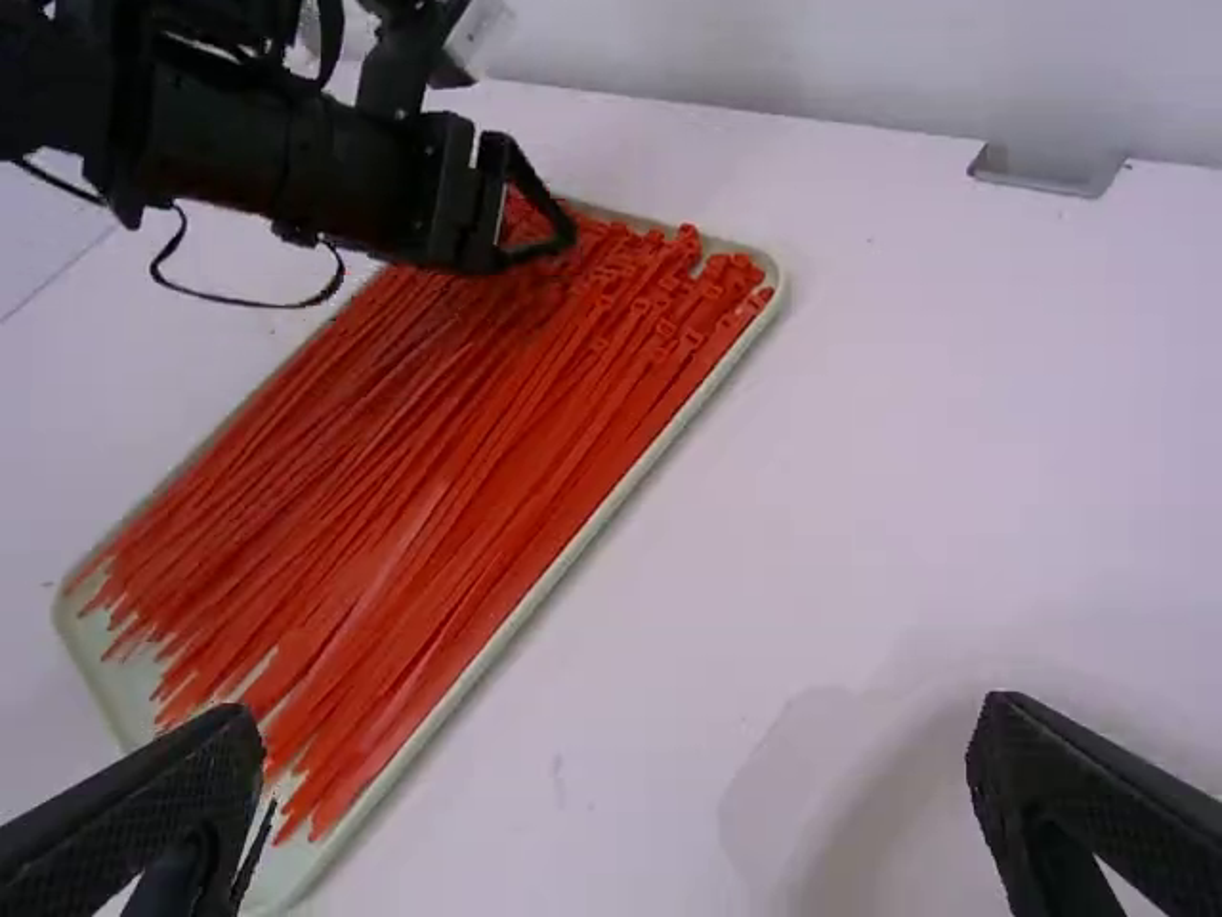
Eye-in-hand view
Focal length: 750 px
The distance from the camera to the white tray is 0.287 m.
